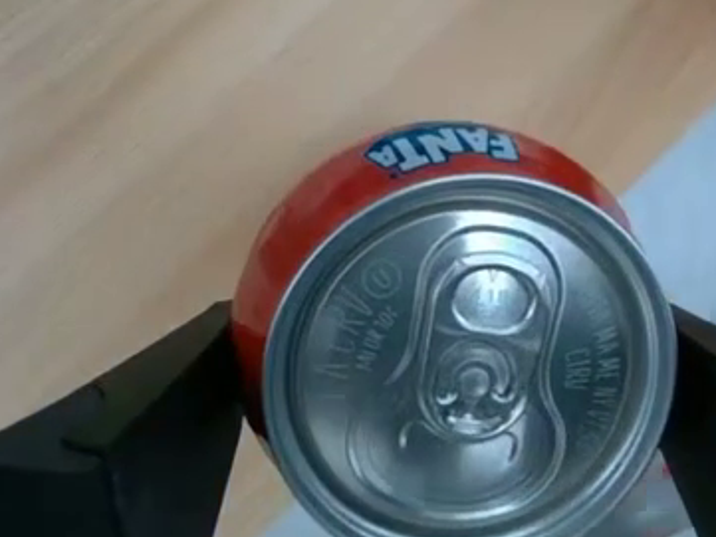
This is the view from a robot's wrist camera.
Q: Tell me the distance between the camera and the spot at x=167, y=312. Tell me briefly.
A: It's 20.6 cm away.
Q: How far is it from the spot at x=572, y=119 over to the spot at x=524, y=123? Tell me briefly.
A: Around 1.7 cm.
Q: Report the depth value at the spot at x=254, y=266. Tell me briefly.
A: The camera is 9.5 cm from the spot at x=254, y=266.
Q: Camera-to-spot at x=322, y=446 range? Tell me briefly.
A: Approximately 8.8 cm.
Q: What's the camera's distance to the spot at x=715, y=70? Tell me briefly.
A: I'd say 21.3 cm.
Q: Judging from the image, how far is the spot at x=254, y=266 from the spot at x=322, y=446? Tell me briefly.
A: Roughly 2.7 cm.
